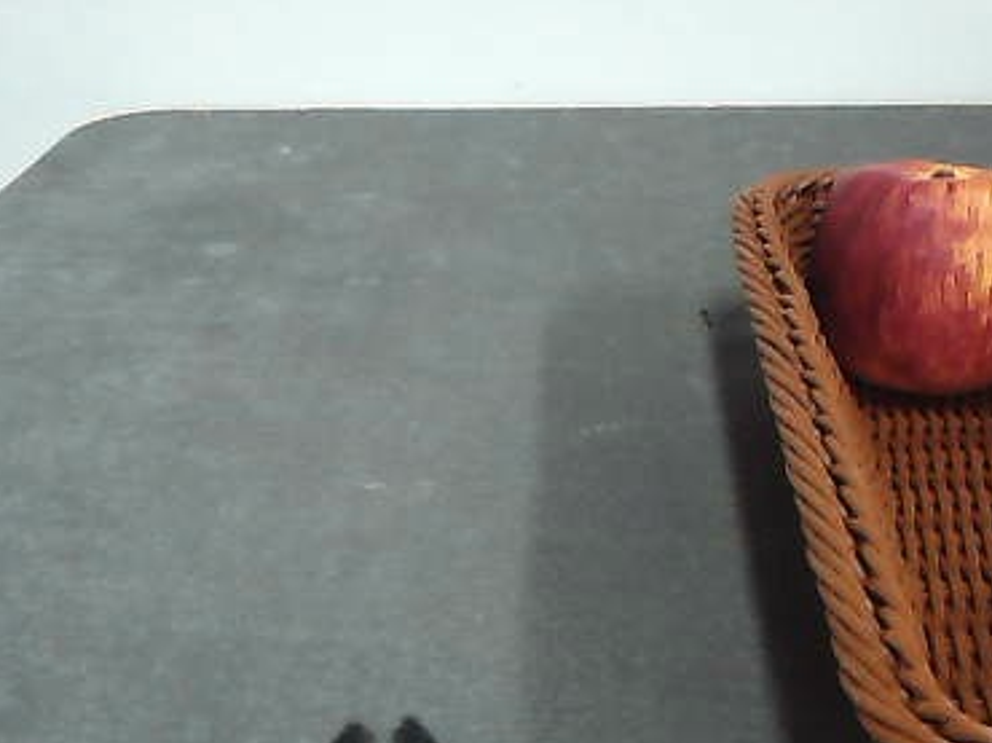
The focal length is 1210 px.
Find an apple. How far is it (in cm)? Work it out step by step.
Position in the image: (934, 256)
Opposite edges: (921, 393), (944, 163)
Span in the image = √((944 - 921)² + (393 - 163)²) = 231 px
Actual span ≈ 6.9 cm
Depth = focal length · actual span / span in the image = 1210 · 6.9 / 231 = 36.1 cm
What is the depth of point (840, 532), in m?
0.25
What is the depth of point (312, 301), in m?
0.49
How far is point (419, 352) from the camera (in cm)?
45.2
